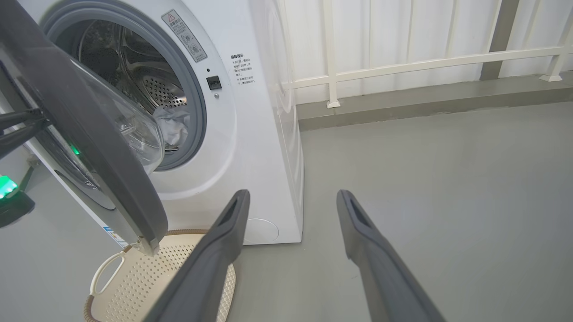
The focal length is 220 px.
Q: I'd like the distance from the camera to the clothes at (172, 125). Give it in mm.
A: 531 mm.
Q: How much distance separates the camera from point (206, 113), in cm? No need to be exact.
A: 41 cm.
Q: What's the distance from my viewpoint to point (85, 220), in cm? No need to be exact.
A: 86 cm.
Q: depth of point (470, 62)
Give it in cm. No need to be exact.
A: 102 cm.
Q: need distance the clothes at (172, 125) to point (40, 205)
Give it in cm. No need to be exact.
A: 110 cm.
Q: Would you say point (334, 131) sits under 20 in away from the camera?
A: No.
